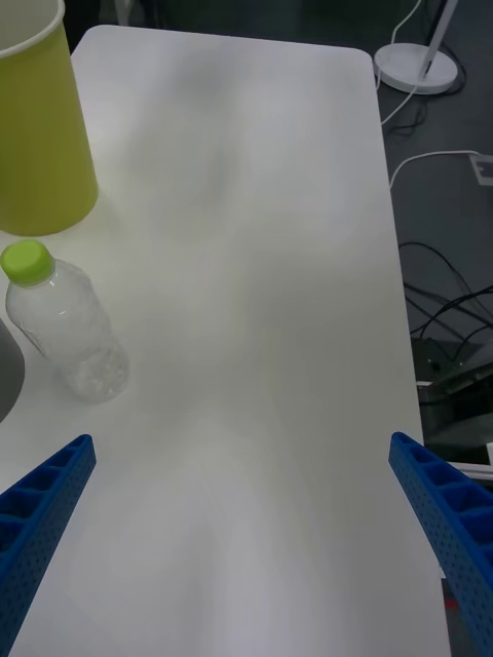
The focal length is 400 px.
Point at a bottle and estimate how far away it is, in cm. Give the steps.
Location: (66, 329)
Edge pixels: (33, 345), (95, 292)
Span in pixels = sqrt((95 - 33)**2 + (345 - 292)**2) = 82 px
Physical span ~ 6.5 cm
Distance = focal length * physical span / span in pixels = 400 * 6.5 / 82 = 31.7 cm
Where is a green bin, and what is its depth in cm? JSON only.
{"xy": [35, 132], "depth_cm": 43.3}
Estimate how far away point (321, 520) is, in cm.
38.4
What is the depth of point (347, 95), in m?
0.761
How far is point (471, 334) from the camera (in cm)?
140.6
